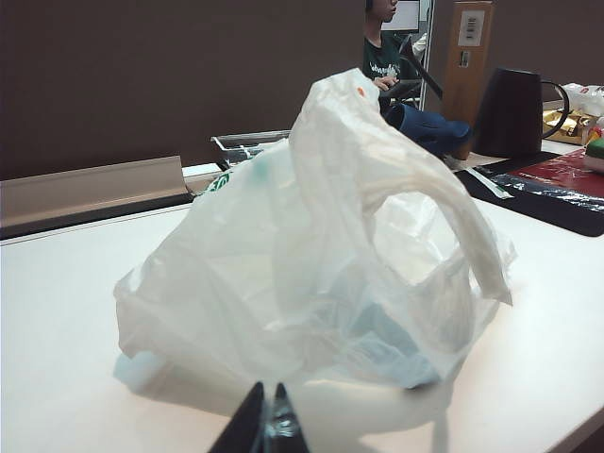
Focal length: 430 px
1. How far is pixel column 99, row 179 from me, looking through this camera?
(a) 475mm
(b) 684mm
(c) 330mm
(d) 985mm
(b)
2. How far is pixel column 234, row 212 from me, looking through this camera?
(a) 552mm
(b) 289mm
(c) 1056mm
(b)
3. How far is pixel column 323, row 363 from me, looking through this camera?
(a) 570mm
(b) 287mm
(b)
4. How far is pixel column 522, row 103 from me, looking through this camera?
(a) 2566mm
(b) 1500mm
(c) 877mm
(c)
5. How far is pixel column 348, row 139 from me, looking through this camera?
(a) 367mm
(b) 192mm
(b)
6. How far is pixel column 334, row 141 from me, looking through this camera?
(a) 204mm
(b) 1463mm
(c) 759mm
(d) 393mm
(a)
